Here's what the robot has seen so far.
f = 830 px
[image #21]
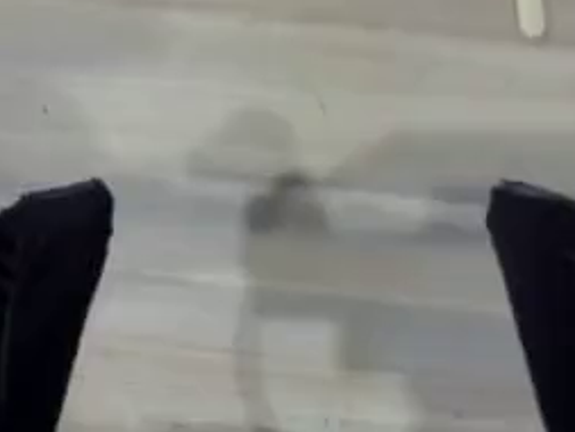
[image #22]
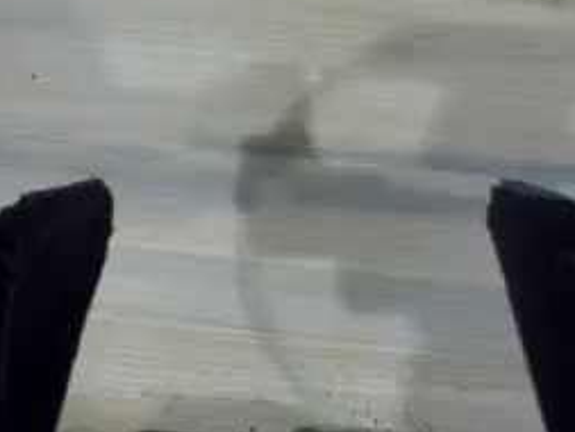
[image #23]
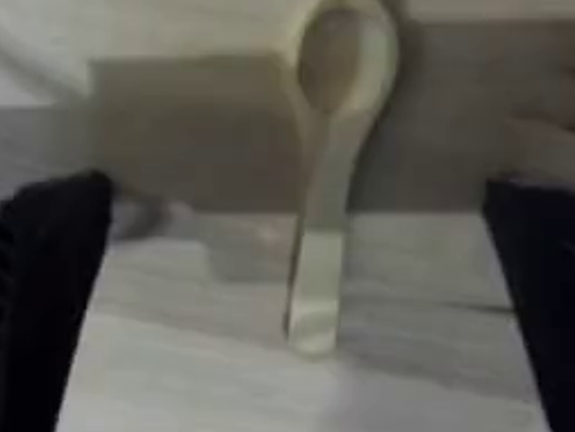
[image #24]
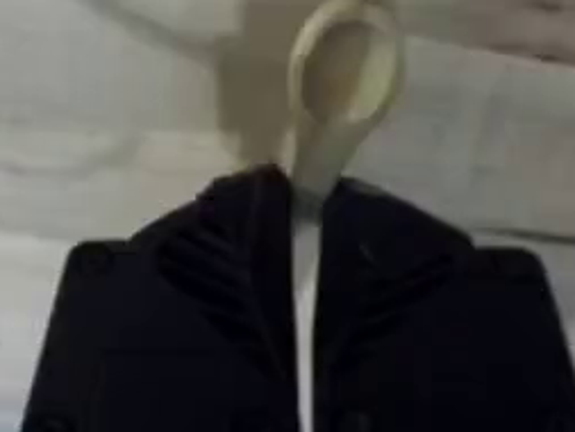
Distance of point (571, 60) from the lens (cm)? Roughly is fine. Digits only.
21
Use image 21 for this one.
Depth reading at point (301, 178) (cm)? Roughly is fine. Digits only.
45
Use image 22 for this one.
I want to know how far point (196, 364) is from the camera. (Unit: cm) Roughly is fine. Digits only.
45
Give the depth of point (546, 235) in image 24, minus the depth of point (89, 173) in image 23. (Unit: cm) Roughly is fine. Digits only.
6
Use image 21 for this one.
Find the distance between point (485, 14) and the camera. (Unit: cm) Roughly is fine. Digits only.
44
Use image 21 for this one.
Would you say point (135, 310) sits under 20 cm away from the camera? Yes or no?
No.
